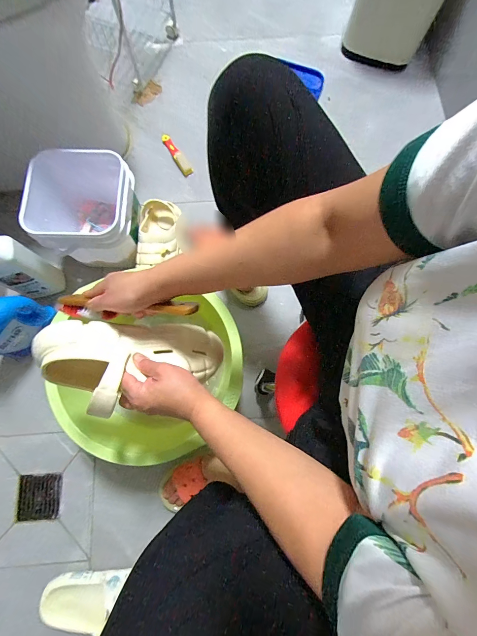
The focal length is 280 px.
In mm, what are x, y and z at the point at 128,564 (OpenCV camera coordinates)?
(-234, 524, 593)

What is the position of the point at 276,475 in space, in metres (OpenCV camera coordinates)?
(0.038, 0.158, 0.281)

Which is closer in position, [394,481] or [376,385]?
[394,481]

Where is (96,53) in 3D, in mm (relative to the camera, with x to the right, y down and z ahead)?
(-419, -784, 826)

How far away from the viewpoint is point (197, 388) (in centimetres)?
35.4

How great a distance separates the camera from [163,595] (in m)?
0.296

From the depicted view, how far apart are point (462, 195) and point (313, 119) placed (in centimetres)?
24.7

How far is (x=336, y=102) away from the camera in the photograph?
2.991 feet

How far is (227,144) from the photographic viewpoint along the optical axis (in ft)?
1.281

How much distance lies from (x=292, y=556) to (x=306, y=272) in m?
0.270

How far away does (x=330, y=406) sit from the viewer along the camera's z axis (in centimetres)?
40.0

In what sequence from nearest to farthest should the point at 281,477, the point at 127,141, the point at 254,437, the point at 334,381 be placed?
1. the point at 281,477
2. the point at 254,437
3. the point at 334,381
4. the point at 127,141

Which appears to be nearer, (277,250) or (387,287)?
(387,287)

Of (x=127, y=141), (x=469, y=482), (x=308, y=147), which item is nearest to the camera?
(x=469, y=482)

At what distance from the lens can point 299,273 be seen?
0.310 m

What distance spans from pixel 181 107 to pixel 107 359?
0.905 meters

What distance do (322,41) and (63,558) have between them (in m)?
1.626

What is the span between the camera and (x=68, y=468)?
667 mm

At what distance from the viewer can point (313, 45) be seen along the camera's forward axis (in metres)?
0.935

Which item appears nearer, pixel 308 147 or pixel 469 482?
pixel 469 482

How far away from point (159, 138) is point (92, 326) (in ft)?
2.456

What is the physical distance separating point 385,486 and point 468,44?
1.141 meters

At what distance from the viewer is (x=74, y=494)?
651 mm
